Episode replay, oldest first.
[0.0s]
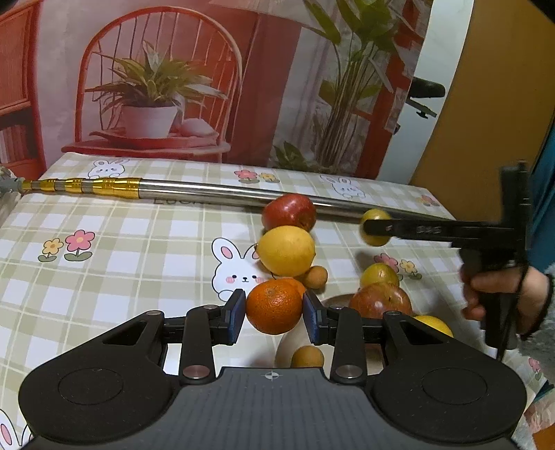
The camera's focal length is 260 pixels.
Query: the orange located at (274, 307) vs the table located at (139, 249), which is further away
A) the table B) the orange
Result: A
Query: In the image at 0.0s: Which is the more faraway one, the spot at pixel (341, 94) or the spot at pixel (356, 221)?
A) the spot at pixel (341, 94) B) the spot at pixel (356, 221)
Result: A
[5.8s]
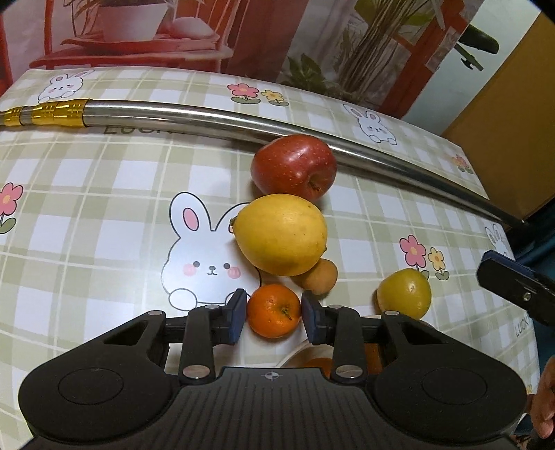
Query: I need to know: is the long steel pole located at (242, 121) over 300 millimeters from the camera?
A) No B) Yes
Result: A
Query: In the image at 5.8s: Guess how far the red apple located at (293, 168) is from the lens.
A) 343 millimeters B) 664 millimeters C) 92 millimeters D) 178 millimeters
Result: D
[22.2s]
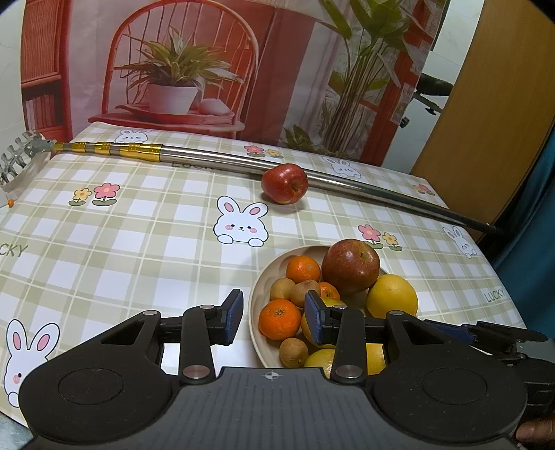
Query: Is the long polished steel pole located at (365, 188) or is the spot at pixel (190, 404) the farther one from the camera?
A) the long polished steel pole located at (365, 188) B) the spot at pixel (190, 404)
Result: A
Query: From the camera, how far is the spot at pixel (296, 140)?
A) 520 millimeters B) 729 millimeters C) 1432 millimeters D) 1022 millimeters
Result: B
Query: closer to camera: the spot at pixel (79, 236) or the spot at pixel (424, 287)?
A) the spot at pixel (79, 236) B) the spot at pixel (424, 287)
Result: A
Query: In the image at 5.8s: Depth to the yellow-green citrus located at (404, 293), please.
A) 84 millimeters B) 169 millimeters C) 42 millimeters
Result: B
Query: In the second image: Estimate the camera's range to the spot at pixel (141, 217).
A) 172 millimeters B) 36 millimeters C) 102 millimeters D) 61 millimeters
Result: A
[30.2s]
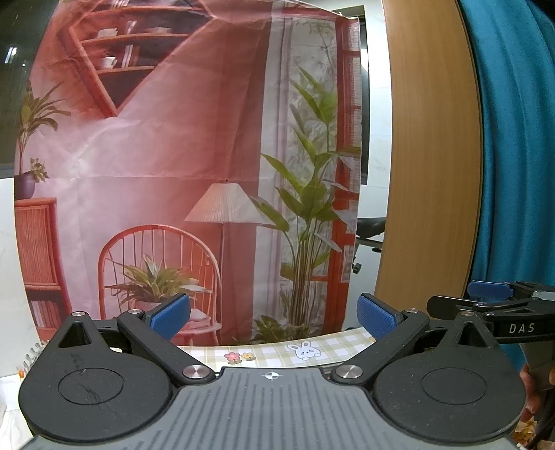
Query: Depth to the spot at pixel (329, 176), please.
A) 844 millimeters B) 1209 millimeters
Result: A
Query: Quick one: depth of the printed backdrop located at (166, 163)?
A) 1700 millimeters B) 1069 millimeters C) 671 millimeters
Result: C
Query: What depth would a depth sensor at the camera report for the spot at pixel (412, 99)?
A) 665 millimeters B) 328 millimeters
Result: A
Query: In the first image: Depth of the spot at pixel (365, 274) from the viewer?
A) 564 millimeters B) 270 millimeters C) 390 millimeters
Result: B
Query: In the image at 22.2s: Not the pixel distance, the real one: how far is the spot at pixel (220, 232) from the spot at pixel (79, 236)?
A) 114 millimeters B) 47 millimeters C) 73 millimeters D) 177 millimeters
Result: D
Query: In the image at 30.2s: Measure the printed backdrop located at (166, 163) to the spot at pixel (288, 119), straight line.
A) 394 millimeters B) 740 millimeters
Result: A
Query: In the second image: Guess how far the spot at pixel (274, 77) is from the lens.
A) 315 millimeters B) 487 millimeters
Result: B
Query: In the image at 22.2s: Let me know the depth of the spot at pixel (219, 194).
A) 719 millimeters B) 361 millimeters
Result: B
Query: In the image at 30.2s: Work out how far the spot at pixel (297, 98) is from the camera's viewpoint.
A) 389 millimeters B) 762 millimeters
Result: B
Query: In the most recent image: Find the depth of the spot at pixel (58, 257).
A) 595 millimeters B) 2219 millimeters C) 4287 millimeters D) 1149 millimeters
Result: A
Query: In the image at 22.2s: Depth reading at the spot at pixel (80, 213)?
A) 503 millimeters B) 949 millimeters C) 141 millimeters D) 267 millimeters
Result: D
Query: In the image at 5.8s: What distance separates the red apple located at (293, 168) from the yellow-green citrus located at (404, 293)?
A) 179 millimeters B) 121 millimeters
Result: B
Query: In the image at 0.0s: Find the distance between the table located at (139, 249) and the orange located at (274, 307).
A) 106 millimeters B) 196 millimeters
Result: B
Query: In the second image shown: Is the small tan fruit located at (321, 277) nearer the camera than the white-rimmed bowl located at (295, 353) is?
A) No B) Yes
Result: A
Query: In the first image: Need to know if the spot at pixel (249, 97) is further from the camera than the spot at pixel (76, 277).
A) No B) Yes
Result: B
